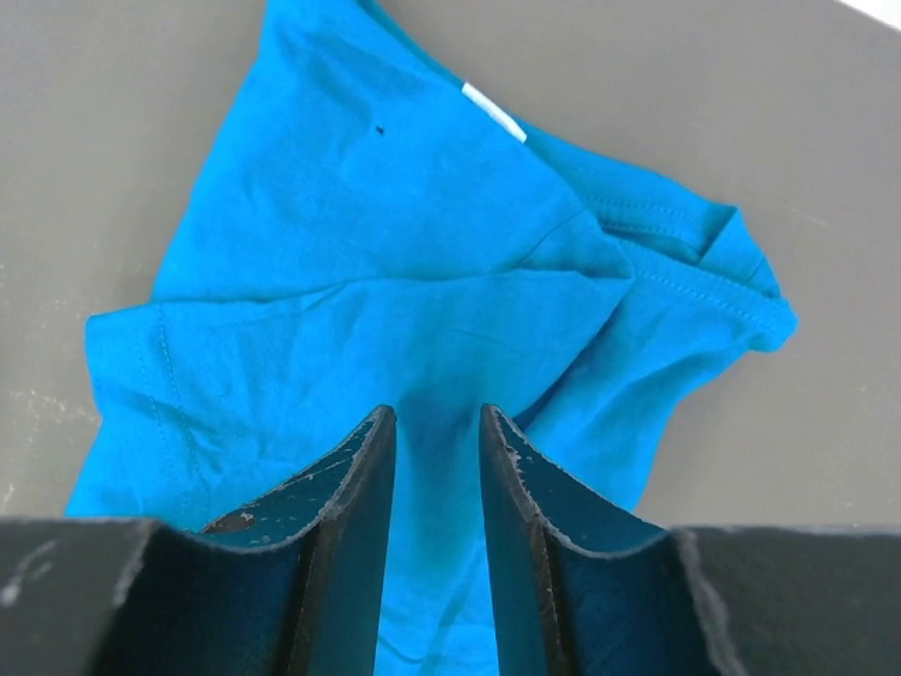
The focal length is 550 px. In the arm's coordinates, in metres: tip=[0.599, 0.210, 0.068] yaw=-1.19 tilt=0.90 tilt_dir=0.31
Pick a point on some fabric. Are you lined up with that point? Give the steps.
Fabric: at (376, 249)
Where the gripper would land, going straight down: (428, 406)
Offset right in the picture ≈ -0.017 m
Offset up in the picture ≈ 0.051 m
Picture right, in the arm's axes = (cos(yaw), sin(yaw)) = (cos(-1.19), sin(-1.19)) = (0.372, -0.928)
Picture up, in the arm's axes = (-sin(yaw), cos(yaw)) = (0.928, 0.372)
Move = offset right × picture right + offset up × picture up = -0.017 × (0.372, -0.928) + 0.051 × (0.928, 0.372) = (0.041, 0.035) m
New position = tip + move = (0.599, 0.210) + (0.041, 0.035) = (0.640, 0.245) m
Distance to move = √(0.041² + 0.035²) = 0.054 m
Lined up (within 0.02 m)? 0.054 ≥ 0.02, so no
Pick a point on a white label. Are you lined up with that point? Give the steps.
White label: at (470, 92)
Where the gripper would land, going straight down: (428, 406)
Offset right in the picture ≈ 0.012 m
Offset up in the picture ≈ 0.103 m
Picture right, in the arm's axes = (cos(yaw), sin(yaw)) = (cos(-1.19), sin(-1.19)) = (0.372, -0.928)
Picture up, in the arm's axes = (-sin(yaw), cos(yaw)) = (0.928, 0.372)
Move = offset right × picture right + offset up × picture up = 0.012 × (0.372, -0.928) + 0.103 × (0.928, 0.372) = (0.100, 0.027) m
New position = tip + move = (0.599, 0.210) + (0.100, 0.027) = (0.699, 0.237) m
Distance to move = √(0.100² + 0.027²) = 0.104 m
Lined up (within 0.02 m)? 0.104 ≥ 0.02, so no
